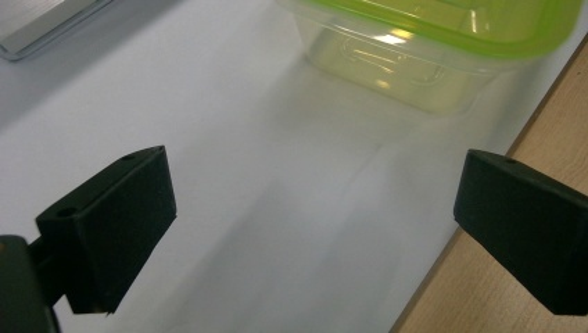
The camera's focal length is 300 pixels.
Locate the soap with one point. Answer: I can't spot any soap.
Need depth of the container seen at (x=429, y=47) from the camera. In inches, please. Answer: 6.3 inches
